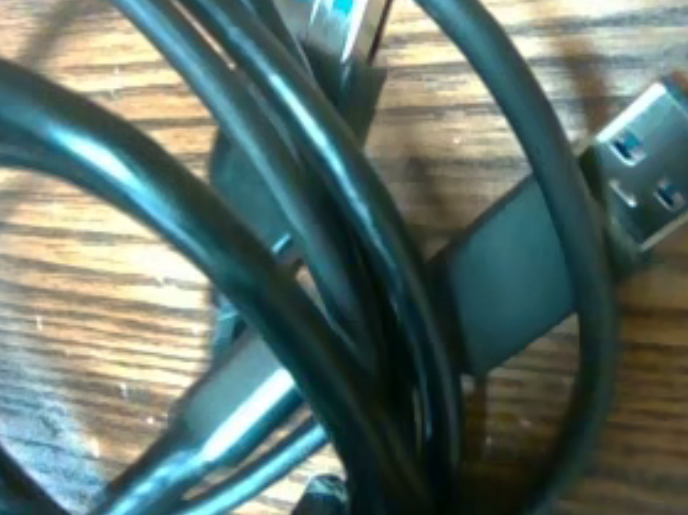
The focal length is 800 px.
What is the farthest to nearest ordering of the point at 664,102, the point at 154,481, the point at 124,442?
1. the point at 124,442
2. the point at 154,481
3. the point at 664,102

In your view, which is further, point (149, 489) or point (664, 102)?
point (149, 489)

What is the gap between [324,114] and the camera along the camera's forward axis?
8.4cm

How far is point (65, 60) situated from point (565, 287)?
3.24 inches

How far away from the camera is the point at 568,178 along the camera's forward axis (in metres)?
0.078

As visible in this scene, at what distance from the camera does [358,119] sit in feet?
0.313

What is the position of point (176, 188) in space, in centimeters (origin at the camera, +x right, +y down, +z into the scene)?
(-1.6, -0.7, 7.7)

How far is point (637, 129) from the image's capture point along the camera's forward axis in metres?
0.078

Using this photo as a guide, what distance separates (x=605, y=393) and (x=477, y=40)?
1.57 inches

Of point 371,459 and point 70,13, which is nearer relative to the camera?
point 371,459

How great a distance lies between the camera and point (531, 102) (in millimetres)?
77

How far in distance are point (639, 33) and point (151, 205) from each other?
0.051 meters

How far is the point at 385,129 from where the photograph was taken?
0.096 metres

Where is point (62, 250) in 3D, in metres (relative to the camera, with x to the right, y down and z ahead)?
(-0.044, -0.001, 0.131)

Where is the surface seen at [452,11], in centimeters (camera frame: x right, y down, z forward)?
(1.1, -2.4, 7.7)

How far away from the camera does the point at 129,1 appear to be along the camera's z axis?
0.277ft

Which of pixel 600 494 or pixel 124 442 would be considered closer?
pixel 600 494

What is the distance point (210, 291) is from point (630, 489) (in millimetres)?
62

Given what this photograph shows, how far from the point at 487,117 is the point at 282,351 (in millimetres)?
34

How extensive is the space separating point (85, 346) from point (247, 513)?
0.038 meters

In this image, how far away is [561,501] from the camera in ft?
0.306

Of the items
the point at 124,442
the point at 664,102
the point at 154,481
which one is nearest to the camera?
the point at 664,102

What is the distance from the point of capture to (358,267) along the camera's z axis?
0.085m
